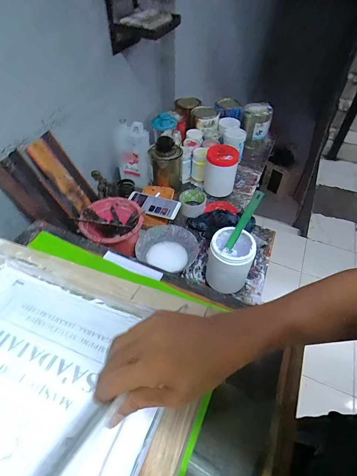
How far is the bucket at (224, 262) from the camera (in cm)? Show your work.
Edge pixels: (230, 226), (230, 294)
True size ≈ 16.0 cm
Size in pixels = 294 - 226 = 68 px
Focal length ≈ 280 px
Depth = focal length · true size / size in pixels = 280 · 16.0 / 68 = 65.9 cm
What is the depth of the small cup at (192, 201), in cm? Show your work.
Edge pixels: (192, 188), (192, 218)
True size ≈ 9.4 cm
Size in pixels = 218 - 188 = 30 px
Depth = focal length · true size / size in pixels = 280 · 9.4 / 30 = 87.7 cm
